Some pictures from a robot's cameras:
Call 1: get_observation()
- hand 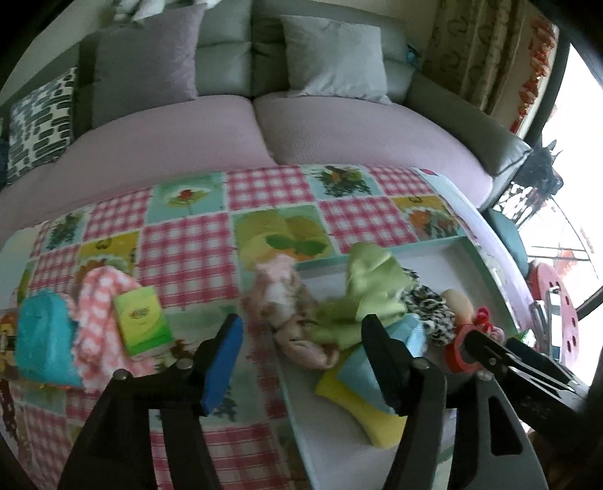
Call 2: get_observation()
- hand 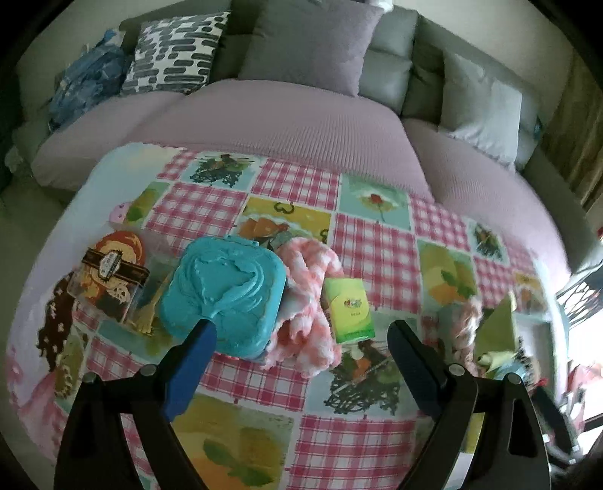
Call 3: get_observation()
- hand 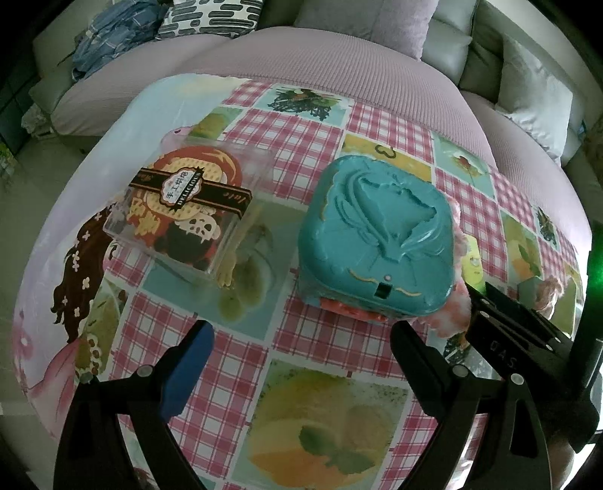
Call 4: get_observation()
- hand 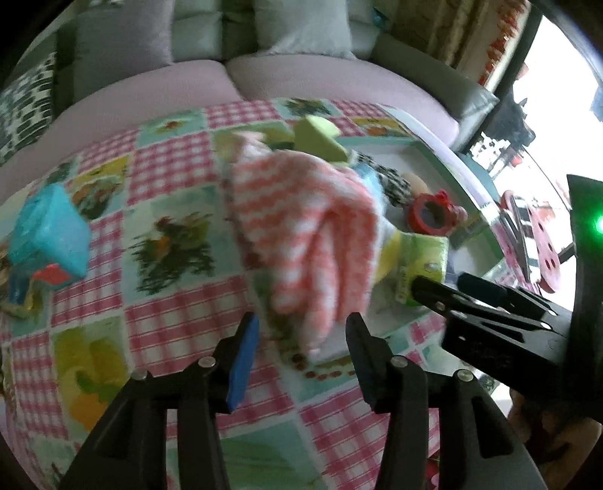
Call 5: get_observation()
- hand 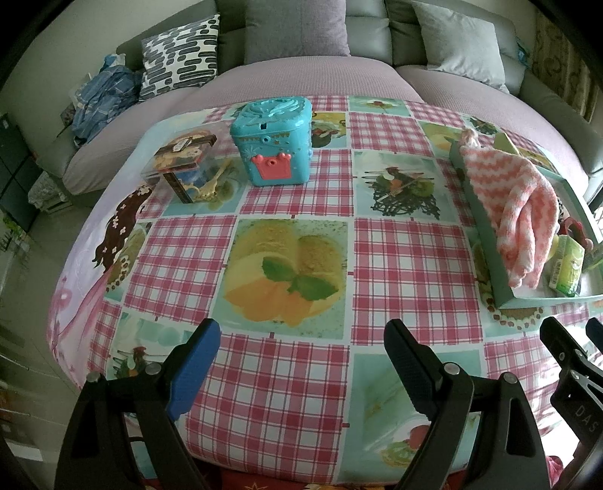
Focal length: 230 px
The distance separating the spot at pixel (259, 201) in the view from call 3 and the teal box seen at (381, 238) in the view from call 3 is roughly 0.133 metres.
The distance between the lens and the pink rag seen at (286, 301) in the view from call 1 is 0.174 metres.
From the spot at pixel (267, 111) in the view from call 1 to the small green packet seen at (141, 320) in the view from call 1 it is 0.653 metres.
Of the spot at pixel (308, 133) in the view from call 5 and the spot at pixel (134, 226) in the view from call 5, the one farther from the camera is the spot at pixel (134, 226) in the view from call 5.
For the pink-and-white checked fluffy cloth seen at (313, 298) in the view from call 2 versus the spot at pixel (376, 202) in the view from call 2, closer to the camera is the pink-and-white checked fluffy cloth seen at (313, 298) in the view from call 2.
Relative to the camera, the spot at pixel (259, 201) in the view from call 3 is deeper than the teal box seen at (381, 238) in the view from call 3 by 0.103 metres.
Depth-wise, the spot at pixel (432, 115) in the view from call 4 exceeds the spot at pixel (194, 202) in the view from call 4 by 0.355 metres.
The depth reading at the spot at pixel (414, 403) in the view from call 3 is 0.147 metres.
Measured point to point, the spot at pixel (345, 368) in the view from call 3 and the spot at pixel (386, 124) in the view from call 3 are 0.293 metres apart.
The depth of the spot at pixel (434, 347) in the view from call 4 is 0.190 metres.
